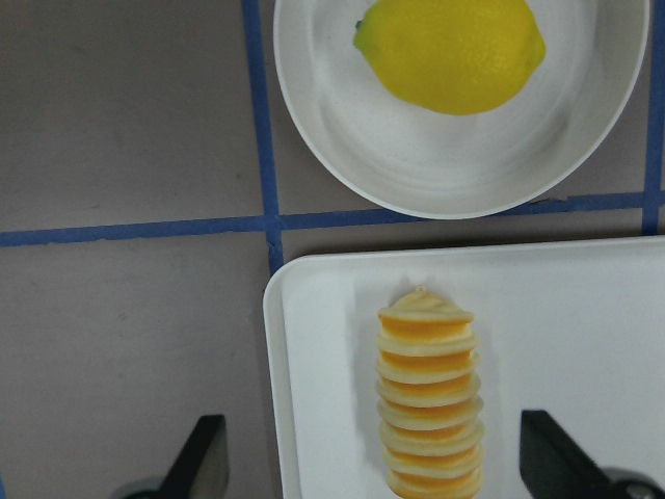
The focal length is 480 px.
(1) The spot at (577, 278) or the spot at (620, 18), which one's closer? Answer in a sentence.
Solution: The spot at (620, 18) is closest.
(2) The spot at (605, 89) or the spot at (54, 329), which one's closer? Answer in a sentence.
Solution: The spot at (605, 89) is closest.
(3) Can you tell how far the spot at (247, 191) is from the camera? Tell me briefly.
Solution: 30.9 cm or so.
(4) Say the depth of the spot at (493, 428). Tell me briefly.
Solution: Somewhere near 34.1 cm.
